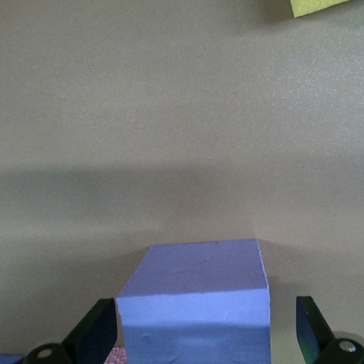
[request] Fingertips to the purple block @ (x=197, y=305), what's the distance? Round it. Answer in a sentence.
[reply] From the end effector fingertips to the purple block @ (x=197, y=305) it is 5 centimeters.
